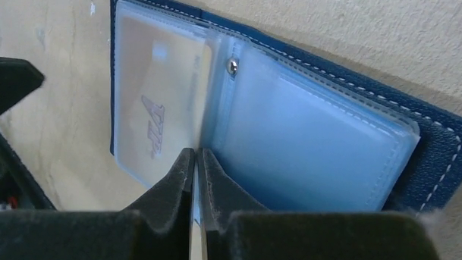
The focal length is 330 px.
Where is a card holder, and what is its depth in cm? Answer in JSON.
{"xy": [325, 141], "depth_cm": 10.0}
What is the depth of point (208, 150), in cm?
13.5
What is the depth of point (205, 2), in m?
0.134
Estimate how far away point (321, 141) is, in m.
0.101
